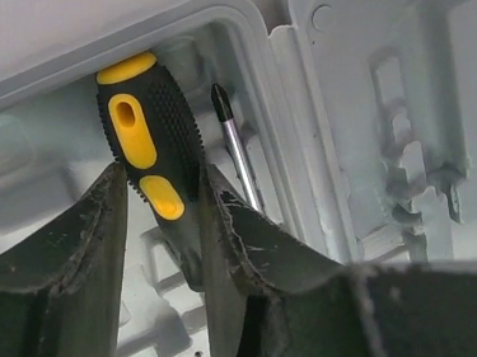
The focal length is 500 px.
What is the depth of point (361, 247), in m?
0.20
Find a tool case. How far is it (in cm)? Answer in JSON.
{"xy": [401, 108], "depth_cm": 18.0}
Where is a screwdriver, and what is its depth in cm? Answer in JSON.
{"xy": [146, 117], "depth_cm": 13.8}
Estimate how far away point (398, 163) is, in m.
0.18
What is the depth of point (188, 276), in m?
0.17
